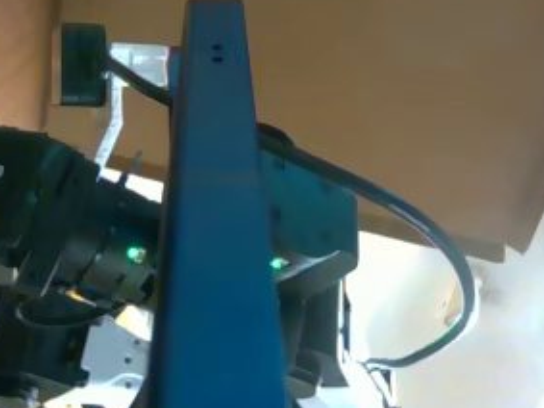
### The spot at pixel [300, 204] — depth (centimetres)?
28.8 centimeters.

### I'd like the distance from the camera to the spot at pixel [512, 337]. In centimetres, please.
325.3 centimeters.

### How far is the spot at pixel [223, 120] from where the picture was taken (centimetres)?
11.5 centimeters.

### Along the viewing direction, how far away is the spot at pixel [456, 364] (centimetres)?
332.2 centimeters.

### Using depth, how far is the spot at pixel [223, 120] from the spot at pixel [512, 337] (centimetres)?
342.6 centimeters.

